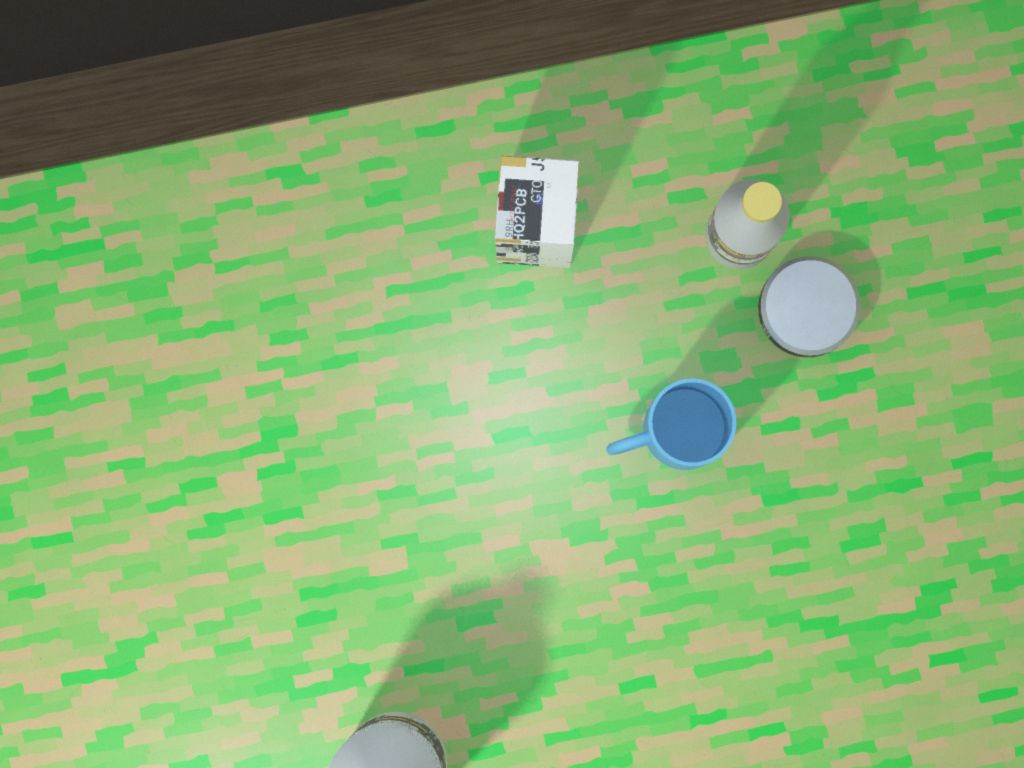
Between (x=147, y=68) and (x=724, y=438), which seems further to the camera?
(x=147, y=68)

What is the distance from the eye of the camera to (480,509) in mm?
2412

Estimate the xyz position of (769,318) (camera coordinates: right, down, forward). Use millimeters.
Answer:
(219, -56, 2386)

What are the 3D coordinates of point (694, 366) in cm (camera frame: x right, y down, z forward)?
(15.7, -1.5, 241.9)

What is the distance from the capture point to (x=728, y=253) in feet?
7.673

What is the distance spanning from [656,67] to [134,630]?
66.3cm

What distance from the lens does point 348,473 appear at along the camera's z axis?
7.920ft

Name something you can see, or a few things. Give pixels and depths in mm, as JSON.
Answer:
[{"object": "can", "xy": [809, 306], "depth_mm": 2386}, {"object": "bottle", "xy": [746, 224], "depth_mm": 2241}]

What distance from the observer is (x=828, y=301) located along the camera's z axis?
2.387 m

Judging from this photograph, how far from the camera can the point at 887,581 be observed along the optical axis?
2407 mm

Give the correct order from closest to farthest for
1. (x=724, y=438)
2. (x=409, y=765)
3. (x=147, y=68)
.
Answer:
(x=409, y=765), (x=724, y=438), (x=147, y=68)

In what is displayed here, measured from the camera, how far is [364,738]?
7.085 feet

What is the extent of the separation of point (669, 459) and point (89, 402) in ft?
1.667

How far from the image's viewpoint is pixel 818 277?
2388 millimetres

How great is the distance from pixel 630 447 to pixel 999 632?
0.366 meters

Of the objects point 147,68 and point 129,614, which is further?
point 147,68

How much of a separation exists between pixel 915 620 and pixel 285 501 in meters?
0.551

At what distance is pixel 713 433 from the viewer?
2.411m
